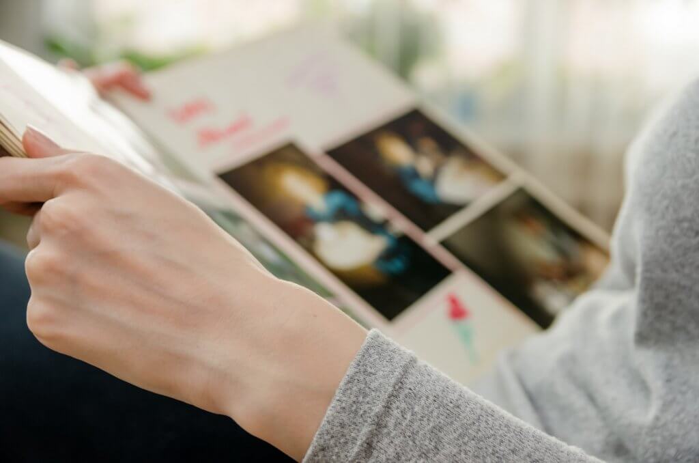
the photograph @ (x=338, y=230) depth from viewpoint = 63.2 cm
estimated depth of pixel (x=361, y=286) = 60.6 cm
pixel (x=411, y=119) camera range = 73.7 cm
